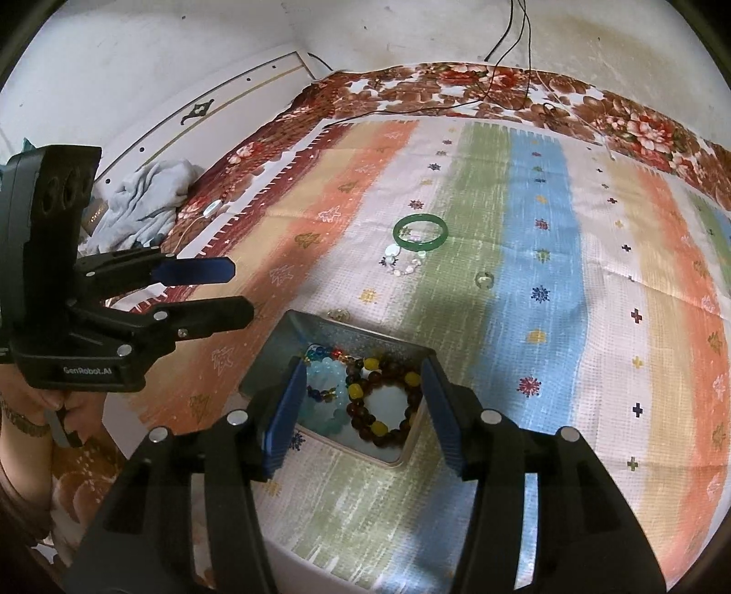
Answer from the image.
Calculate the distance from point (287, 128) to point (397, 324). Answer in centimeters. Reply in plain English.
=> Roughly 77.2 centimetres in a straight line.
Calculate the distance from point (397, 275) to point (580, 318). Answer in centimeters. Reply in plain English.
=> Roughly 22.3 centimetres in a straight line.
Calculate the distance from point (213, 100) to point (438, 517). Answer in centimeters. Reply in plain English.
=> Roughly 118.5 centimetres in a straight line.
